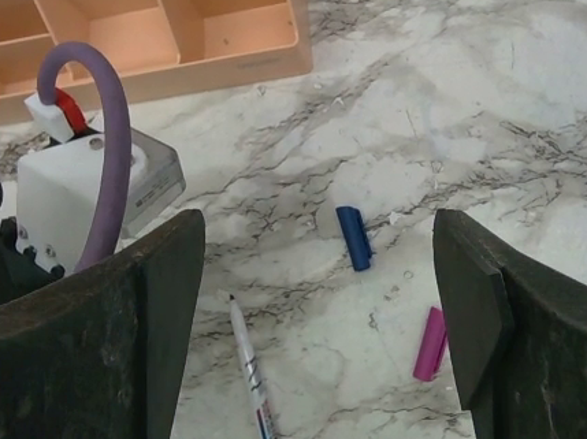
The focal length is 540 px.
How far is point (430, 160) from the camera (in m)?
0.354
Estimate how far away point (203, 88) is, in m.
0.390
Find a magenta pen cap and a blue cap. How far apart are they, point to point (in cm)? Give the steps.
Magenta pen cap: at (433, 346), depth ≈ 31.4 cm
Blue cap: at (348, 214), depth ≈ 34.3 cm
Difference in the image plane ≈ 9.0 cm
Depth difference = 34.3 − 31.4 = 2.9 cm
Total distance = √(difference in the image plane² + depth difference²) = √(9.0² + 2.9²) = 9.5 cm
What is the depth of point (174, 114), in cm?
39.6
